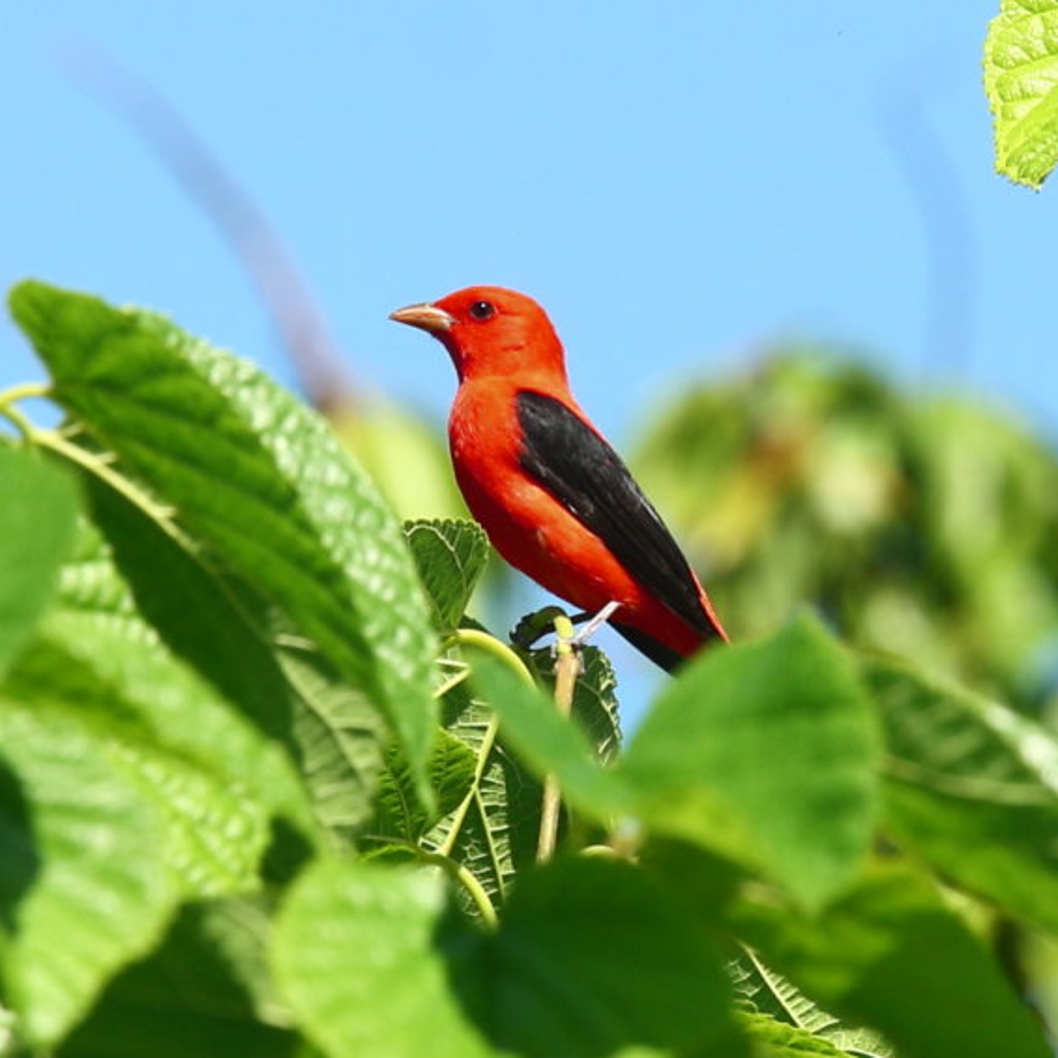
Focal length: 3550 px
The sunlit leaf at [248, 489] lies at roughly 108 cm from the camera.
